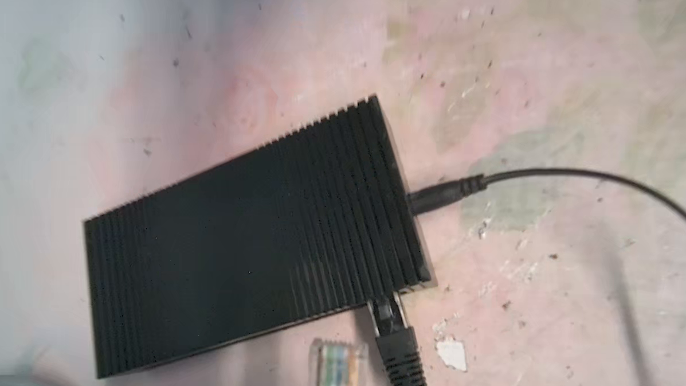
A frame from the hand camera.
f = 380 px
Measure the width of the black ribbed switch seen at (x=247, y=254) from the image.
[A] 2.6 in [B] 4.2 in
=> A
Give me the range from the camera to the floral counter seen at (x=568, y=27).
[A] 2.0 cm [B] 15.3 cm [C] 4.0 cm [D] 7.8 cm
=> B
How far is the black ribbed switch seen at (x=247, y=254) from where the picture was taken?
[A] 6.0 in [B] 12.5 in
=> A
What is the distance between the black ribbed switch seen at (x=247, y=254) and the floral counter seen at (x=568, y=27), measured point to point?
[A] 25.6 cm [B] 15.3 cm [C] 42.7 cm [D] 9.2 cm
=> B
